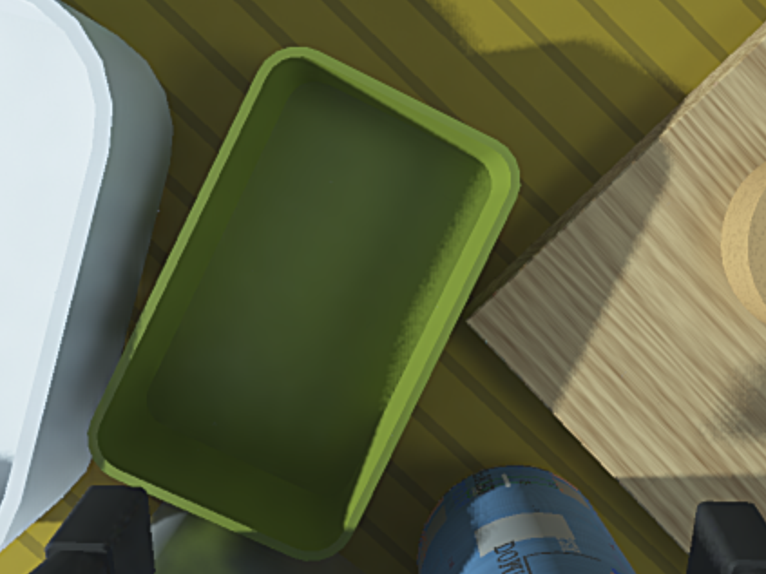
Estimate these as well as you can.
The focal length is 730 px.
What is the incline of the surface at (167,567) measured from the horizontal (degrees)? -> 90°.
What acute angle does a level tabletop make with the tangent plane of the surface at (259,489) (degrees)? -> 90°.
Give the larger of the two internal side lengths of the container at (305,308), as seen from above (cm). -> 10.3 centimeters.
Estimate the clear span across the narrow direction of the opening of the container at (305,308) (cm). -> 6.1 centimeters.
